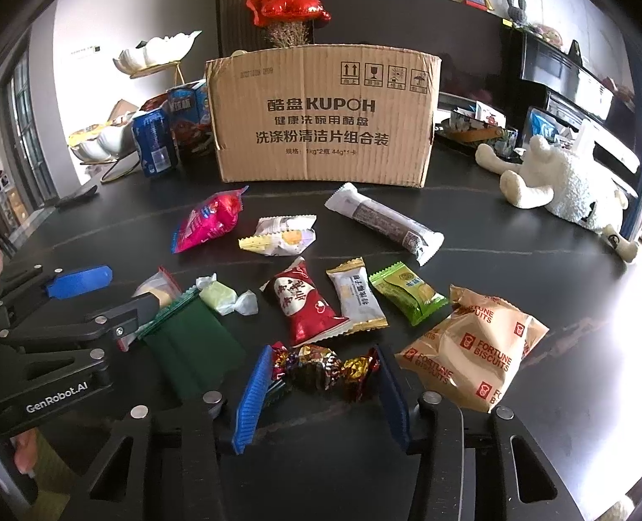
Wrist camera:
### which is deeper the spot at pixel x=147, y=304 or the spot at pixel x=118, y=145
The spot at pixel x=118, y=145.

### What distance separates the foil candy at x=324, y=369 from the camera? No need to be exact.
0.11 m.

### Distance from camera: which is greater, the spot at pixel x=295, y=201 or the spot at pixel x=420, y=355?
The spot at pixel x=295, y=201.

